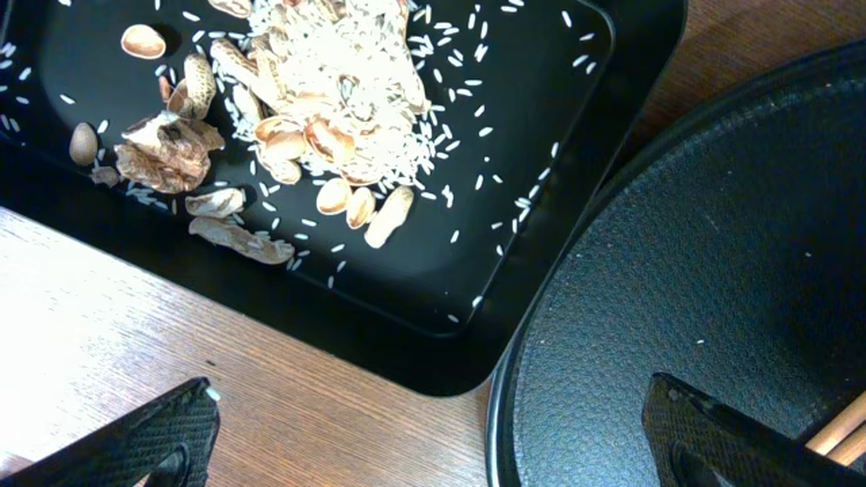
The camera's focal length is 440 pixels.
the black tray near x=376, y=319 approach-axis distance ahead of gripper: 0.108 m
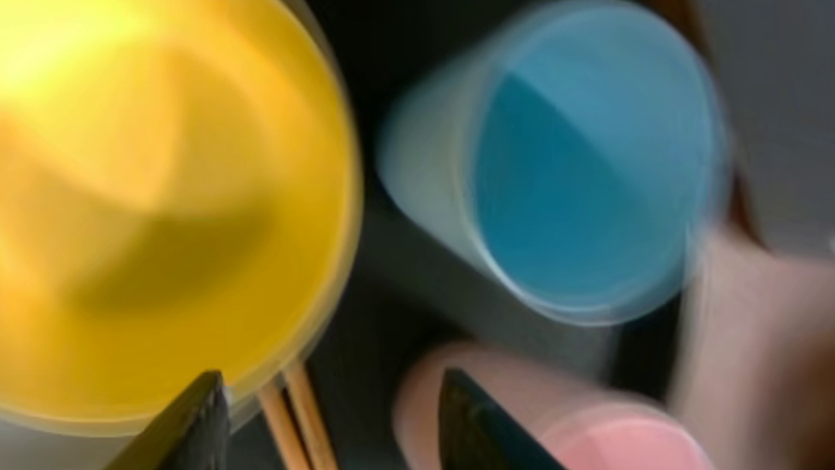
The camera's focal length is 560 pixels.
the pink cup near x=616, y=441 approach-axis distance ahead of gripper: 0.032 m
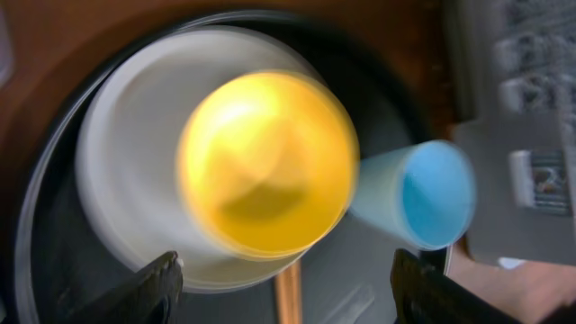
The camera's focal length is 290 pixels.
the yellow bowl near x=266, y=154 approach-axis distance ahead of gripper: 0.145 m
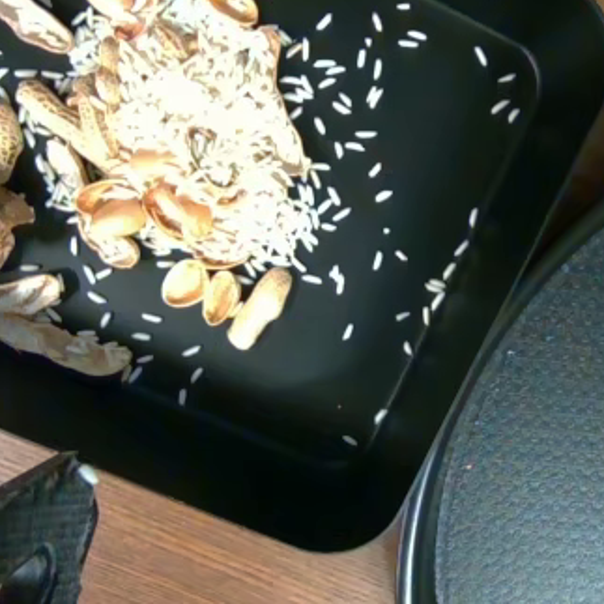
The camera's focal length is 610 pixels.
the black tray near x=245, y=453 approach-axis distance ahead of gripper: 0.096 m
